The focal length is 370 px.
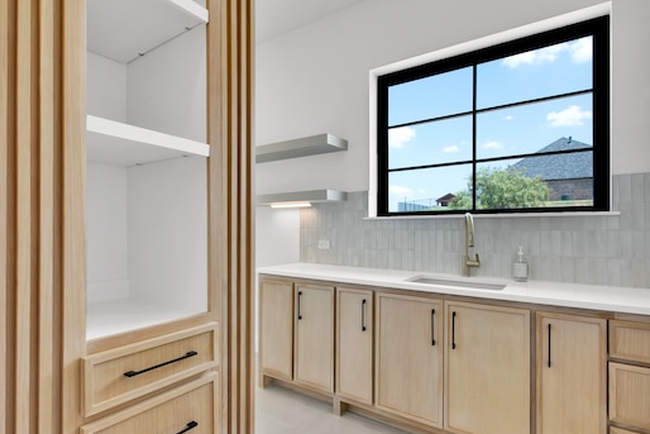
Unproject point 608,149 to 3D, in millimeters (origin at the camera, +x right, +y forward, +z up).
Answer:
(1621, 2098, 378)

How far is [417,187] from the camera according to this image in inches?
112

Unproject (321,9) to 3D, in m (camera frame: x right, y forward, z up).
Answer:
(-0.03, 3.14, 1.73)

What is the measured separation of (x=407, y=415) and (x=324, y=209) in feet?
5.69

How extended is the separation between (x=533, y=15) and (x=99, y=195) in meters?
2.60

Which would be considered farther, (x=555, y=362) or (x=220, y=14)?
(x=555, y=362)

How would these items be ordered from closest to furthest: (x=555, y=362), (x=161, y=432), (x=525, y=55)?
(x=161, y=432) < (x=555, y=362) < (x=525, y=55)

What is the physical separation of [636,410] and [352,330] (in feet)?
4.69

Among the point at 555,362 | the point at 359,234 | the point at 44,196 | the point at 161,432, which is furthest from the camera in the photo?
the point at 359,234

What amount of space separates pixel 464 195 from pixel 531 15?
1.17m

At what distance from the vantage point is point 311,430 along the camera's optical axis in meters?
2.24

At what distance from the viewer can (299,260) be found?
337 cm

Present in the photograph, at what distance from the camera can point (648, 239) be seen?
1926mm

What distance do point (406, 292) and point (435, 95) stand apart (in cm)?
156

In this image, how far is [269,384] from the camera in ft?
9.55

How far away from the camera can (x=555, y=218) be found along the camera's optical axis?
2.20m

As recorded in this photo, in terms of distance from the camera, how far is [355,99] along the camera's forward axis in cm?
304

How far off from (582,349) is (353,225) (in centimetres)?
177

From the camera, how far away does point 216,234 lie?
43.4 inches

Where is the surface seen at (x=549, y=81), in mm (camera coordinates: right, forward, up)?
(1421, 2348, 851)

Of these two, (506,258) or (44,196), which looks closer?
(44,196)

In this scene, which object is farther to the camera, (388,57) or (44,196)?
(388,57)

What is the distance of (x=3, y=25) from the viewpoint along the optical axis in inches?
28.0
